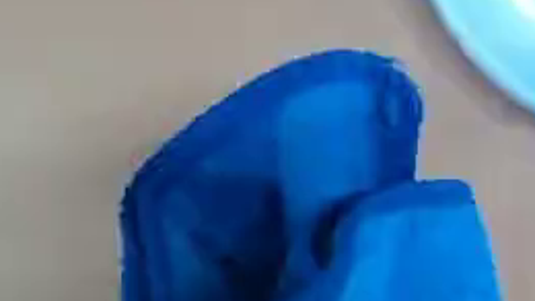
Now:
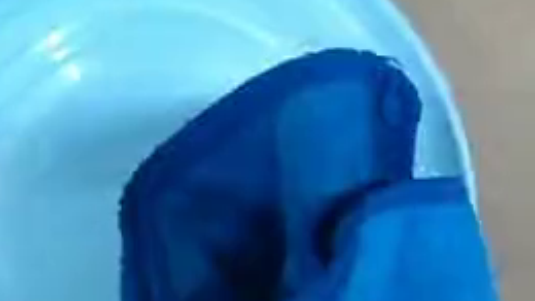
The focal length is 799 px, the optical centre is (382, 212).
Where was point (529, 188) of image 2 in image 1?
out of view
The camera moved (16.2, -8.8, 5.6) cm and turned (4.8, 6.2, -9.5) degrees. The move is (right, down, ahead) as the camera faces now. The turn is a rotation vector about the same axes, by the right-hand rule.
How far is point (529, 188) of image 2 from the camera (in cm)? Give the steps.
Match in image 1: out of view, so can't triangulate
Depth: about 26.9 cm
